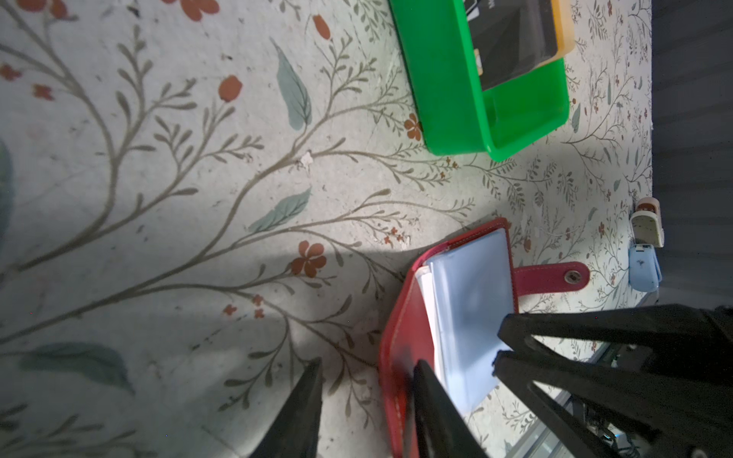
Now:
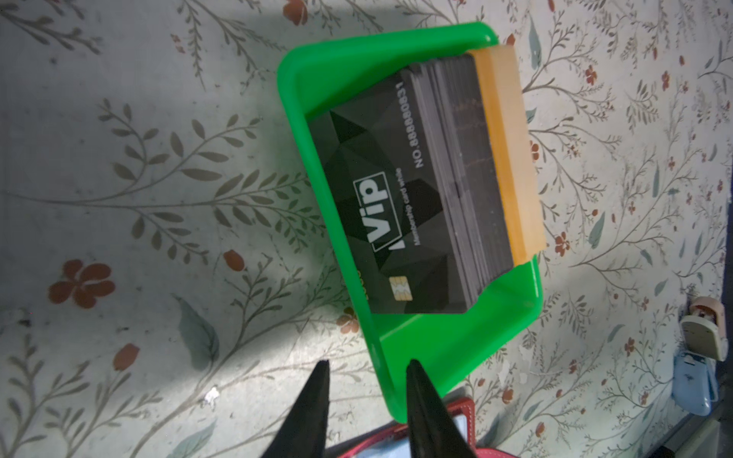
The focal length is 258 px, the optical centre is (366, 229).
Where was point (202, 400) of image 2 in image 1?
[298, 161]
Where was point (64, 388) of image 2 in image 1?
[172, 100]
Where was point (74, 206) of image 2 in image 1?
out of view
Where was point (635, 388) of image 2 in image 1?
[607, 268]
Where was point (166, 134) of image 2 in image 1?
out of view
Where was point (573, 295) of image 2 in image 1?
[565, 169]
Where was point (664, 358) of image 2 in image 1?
[622, 248]
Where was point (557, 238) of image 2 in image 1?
hidden
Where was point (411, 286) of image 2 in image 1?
[482, 58]
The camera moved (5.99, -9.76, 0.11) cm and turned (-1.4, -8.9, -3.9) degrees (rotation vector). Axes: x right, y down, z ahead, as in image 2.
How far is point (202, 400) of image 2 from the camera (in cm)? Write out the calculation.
In image 1: (298, 161)
Lens distortion: small, but non-square pixels can throw off triangulation
Depth ≈ 10.8 cm
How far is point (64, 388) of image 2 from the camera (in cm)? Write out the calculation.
In image 1: (172, 100)
Lens distortion: small, but non-square pixels can throw off triangulation
Depth ≈ 9.0 cm
